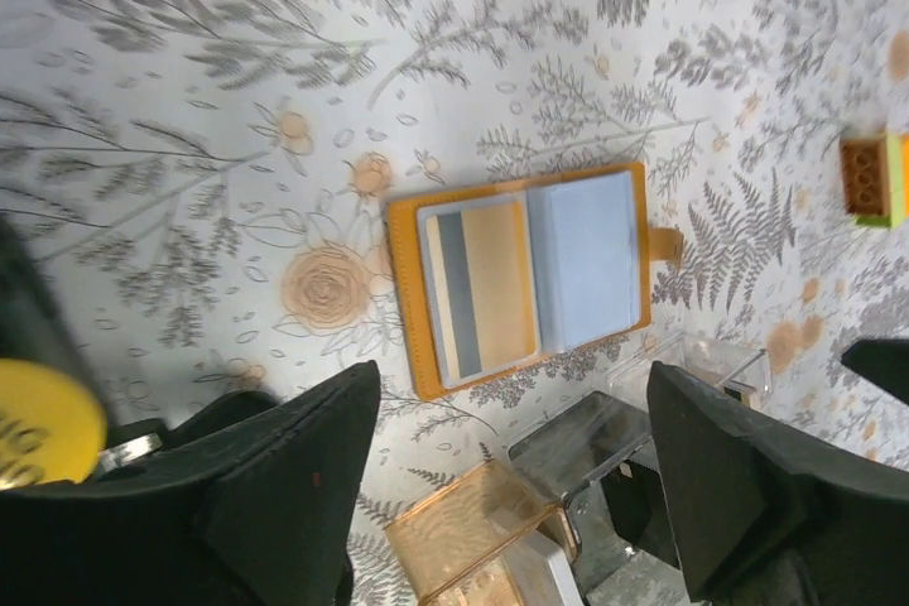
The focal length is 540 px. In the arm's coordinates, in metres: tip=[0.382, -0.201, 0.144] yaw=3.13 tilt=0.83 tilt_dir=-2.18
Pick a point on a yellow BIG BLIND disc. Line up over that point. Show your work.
Yellow BIG BLIND disc: pixel (43, 410)
Spot straight below the gripper: (371, 296)
Gap right in the picture ≈ -0.114 m
Gap up in the picture ≈ -0.012 m
Picture right, in the arm's axes = (cos(yaw), sin(yaw)) = (cos(3.13), sin(3.13)) = (-1.000, 0.012)
Picture up, in the arm's axes = (-sin(yaw), cos(yaw)) = (-0.012, -1.000)
Move = gap right × picture right + gap up × picture up = -0.114 × (-1.000, 0.012) + (-0.012) × (-0.012, -1.000) = (0.114, 0.011) m
New position = tip + move = (0.382, -0.201) + (0.114, 0.011) = (0.496, -0.190) m
Distance to move = √(0.114² + 0.011²) = 0.115 m
Lined up already (within 0.02 m)? 0.115 ≥ 0.02, so no
